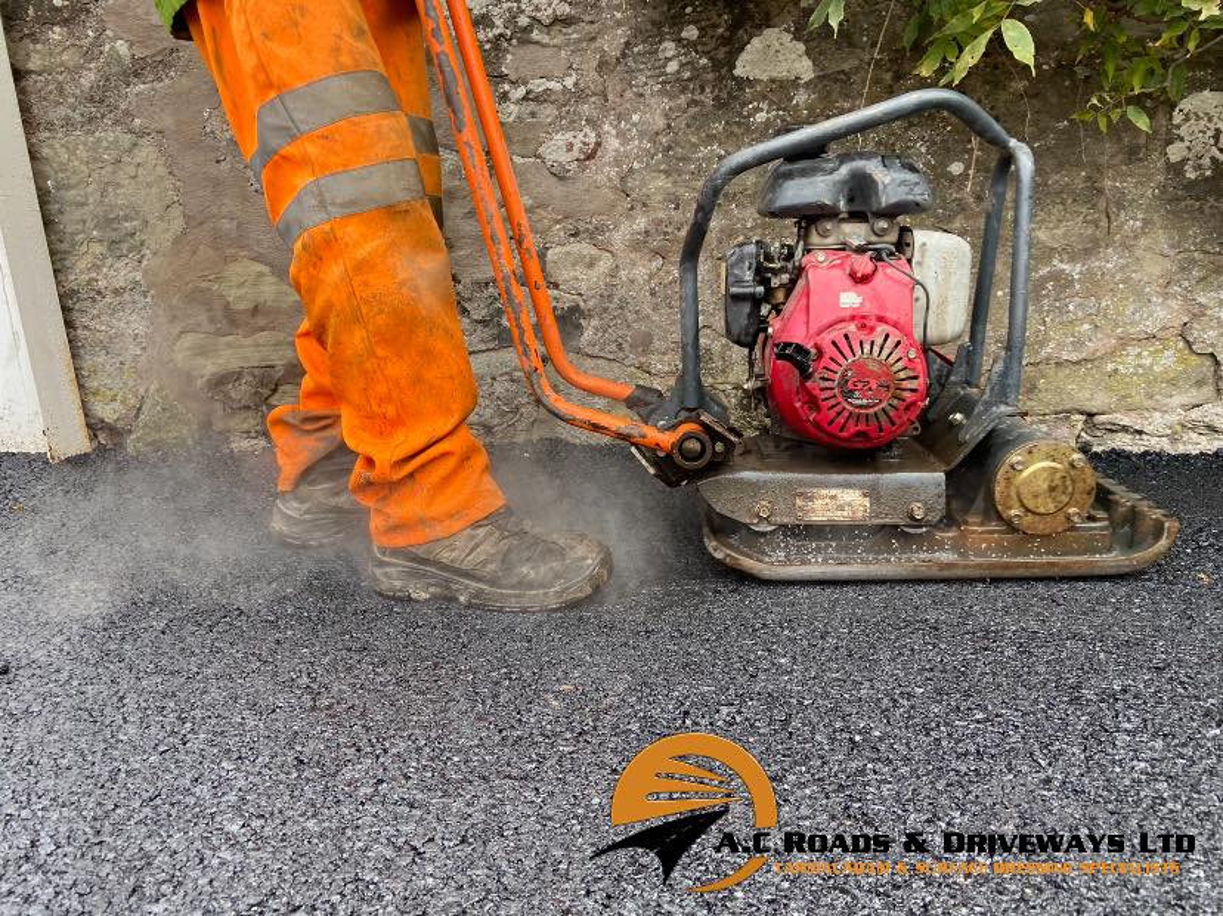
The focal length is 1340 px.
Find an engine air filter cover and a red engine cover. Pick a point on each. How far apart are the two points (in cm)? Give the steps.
Engine air filter cover: at (845, 186), depth ≈ 163.8 cm
Red engine cover: at (847, 353), depth ≈ 159.7 cm
Difference across the image ≈ 20.8 cm
Depth difference = 163.8 − 159.7 = 4.1 cm
Total distance = √(difference across the image² + depth difference²) = √(20.8² + 4.1²) = 21.2 cm
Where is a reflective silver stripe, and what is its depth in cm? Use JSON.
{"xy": [350, 195], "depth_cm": 153.3}
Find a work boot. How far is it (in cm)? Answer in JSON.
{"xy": [497, 566], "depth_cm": 167.1}
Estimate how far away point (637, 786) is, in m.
1.301
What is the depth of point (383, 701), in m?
1.464
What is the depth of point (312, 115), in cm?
151.2
